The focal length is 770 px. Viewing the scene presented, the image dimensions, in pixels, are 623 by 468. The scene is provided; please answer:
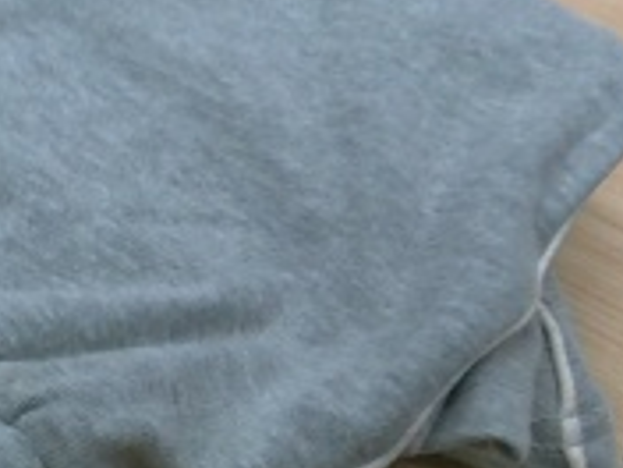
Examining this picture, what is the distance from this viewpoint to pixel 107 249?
0.144 meters

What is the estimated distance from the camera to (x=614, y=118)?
16.9 centimetres

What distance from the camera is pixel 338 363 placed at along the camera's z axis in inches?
5.35

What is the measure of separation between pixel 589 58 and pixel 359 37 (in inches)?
1.95

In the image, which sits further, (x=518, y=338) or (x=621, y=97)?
(x=621, y=97)

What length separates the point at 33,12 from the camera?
0.549 feet

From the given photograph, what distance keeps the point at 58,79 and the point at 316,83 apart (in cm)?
5.6

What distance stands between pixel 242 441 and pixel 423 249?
52mm

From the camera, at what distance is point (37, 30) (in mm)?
166

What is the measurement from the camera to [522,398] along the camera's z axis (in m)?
0.136

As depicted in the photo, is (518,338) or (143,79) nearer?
(518,338)

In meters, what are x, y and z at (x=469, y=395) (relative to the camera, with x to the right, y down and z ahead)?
(0.027, 0.028, 0.135)

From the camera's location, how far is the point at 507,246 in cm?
14.3

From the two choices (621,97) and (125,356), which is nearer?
(125,356)

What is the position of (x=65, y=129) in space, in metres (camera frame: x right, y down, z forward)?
(-0.051, -0.022, 0.156)

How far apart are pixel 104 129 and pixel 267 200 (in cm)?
3.7

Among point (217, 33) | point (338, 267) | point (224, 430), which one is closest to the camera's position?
point (224, 430)

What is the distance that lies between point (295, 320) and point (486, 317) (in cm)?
3.6

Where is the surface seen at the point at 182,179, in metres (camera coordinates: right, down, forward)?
(-0.027, -0.011, 0.160)

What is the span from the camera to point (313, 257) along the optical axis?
154mm

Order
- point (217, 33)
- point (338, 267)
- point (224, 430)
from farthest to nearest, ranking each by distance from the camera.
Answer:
point (217, 33), point (338, 267), point (224, 430)

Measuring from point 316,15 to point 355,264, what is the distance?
0.062 meters

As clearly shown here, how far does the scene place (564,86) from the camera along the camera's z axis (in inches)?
6.72
